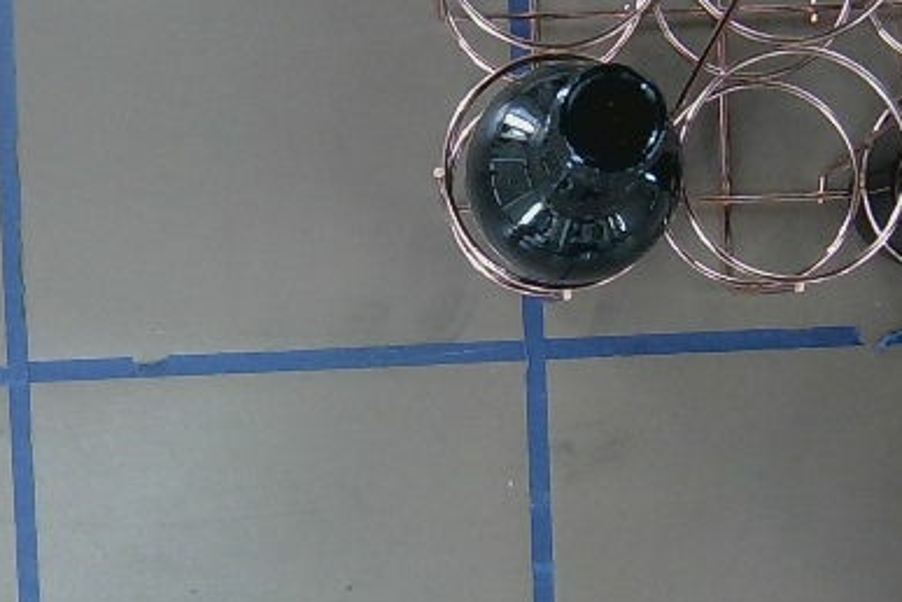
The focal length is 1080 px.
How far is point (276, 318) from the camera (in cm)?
51.1
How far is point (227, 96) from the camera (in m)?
0.507
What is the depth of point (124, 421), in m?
0.512
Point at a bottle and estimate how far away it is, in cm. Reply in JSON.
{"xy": [572, 157], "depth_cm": 25.7}
